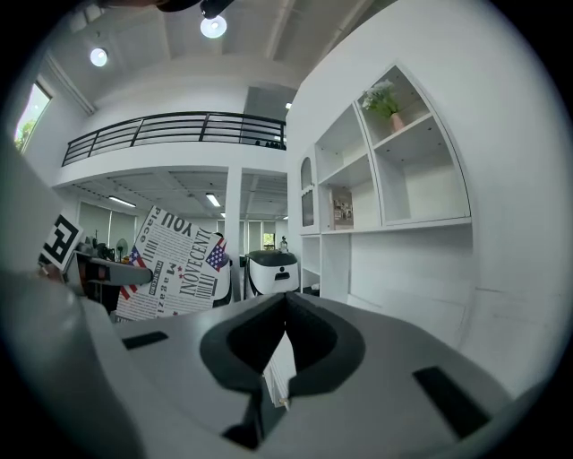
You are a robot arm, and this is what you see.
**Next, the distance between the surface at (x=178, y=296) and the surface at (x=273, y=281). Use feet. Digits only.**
3.8

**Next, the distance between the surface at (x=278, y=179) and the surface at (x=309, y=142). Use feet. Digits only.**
4.6

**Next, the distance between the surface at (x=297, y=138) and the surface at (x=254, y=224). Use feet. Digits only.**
15.4

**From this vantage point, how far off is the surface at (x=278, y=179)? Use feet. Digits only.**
8.9

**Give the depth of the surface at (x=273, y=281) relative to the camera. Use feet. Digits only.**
4.1

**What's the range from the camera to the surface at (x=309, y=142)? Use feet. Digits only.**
4.6

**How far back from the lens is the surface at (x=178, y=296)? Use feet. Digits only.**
0.6

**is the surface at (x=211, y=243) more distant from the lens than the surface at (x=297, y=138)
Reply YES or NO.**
NO

